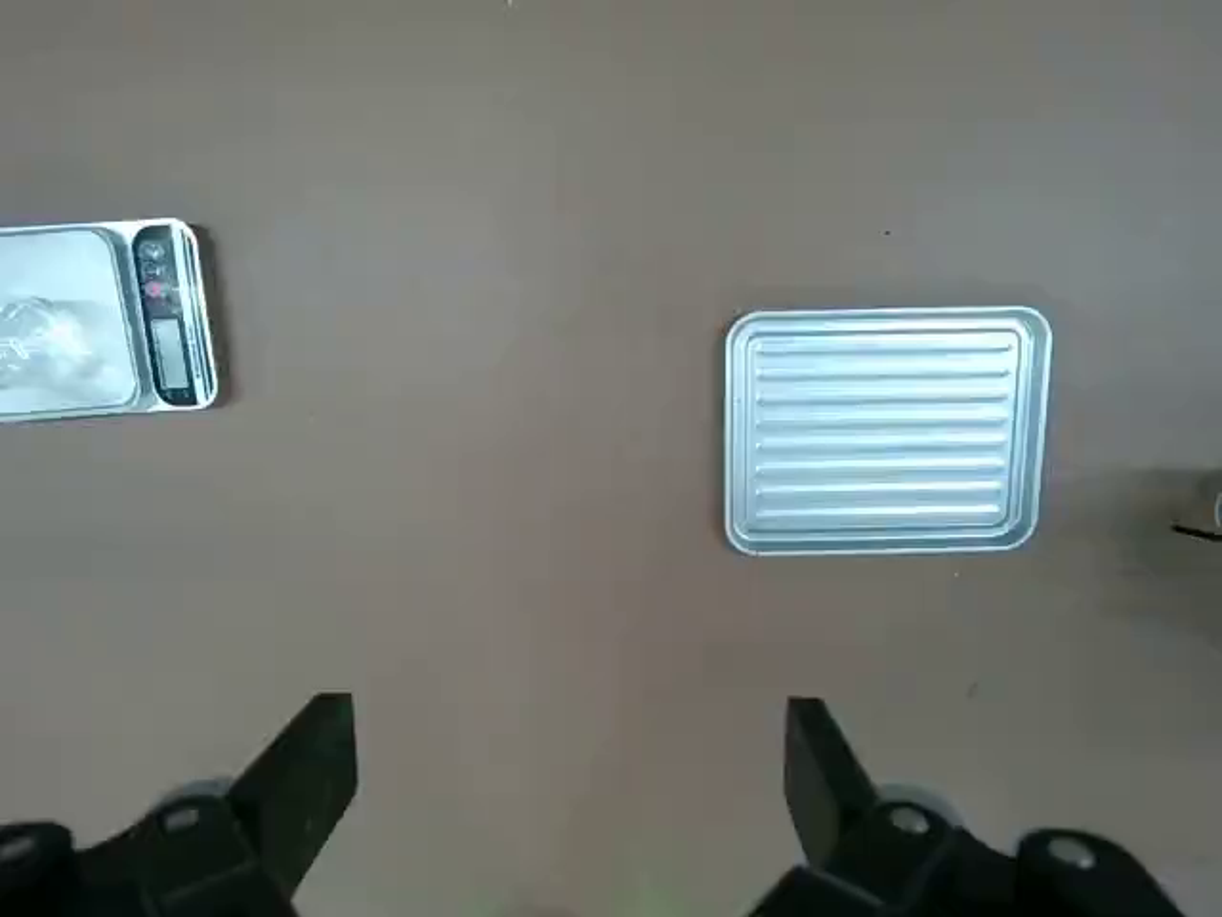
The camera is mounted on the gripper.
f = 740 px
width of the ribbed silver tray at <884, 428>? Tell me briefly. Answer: Something like 0.257 m.
